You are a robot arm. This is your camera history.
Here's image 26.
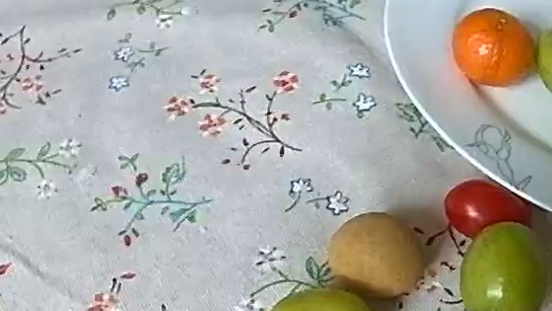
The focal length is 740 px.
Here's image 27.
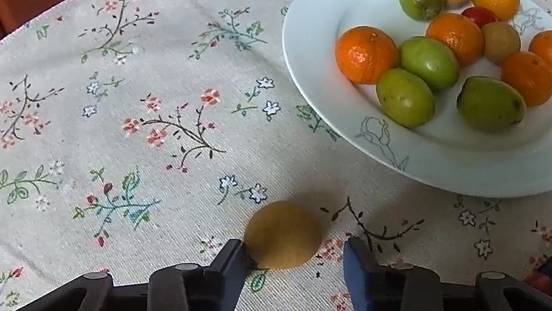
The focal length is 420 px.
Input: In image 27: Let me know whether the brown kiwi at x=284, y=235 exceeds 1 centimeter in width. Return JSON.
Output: {"estimate": true}
